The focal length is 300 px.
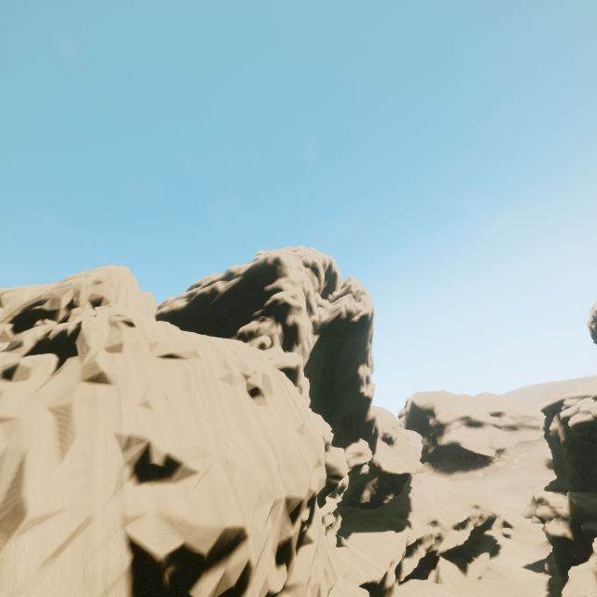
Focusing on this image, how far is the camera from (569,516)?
32.5m

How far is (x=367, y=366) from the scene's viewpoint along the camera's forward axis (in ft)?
157

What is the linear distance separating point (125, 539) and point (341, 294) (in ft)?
128

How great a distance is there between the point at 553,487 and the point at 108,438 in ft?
186

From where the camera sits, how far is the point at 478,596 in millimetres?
35219

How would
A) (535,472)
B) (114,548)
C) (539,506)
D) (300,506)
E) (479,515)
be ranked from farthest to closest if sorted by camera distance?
(535,472), (479,515), (539,506), (300,506), (114,548)

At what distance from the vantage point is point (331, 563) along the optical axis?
13.1 metres

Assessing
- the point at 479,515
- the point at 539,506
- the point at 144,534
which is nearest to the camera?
the point at 144,534

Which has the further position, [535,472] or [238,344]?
[535,472]

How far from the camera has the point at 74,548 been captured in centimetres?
700

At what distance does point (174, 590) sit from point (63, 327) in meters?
12.1

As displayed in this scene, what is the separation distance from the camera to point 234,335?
95.0ft

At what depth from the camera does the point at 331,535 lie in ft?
88.2

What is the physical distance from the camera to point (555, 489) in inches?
1618

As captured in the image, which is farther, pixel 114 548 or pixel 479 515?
pixel 479 515

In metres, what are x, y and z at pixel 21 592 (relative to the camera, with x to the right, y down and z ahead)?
(-5.42, 5.77, 5.85)

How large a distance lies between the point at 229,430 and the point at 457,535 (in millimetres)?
45677

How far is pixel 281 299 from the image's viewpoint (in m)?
31.7

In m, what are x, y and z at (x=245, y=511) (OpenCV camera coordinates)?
(-1.66, 6.73, 9.43)

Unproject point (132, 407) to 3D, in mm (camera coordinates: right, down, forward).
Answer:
(-5473, 3592, 9867)

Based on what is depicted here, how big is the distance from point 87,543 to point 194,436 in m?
3.73

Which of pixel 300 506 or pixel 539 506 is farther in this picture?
pixel 539 506

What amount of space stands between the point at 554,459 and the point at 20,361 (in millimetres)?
63149
